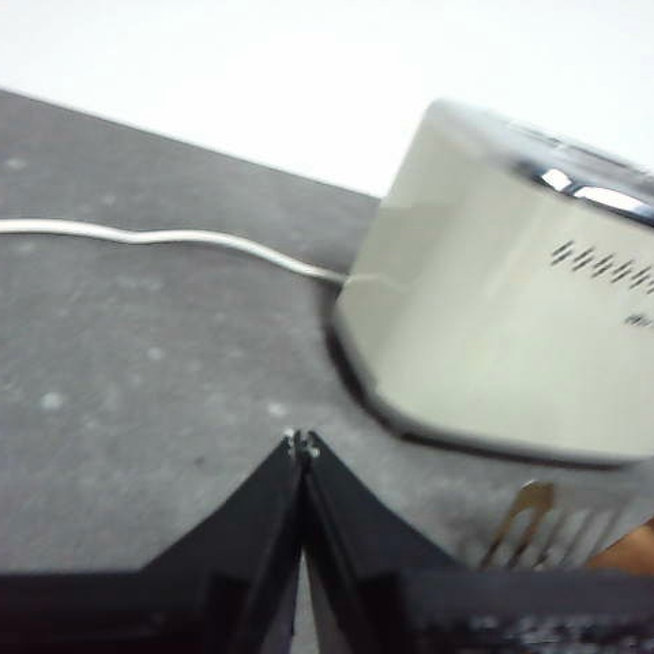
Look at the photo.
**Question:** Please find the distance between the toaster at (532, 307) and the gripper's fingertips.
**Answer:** 236mm

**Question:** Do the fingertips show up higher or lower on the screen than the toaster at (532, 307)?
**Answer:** lower

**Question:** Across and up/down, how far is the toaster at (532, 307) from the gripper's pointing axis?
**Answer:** right by 123mm, then down by 34mm

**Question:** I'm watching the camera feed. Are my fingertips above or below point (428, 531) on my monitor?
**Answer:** above

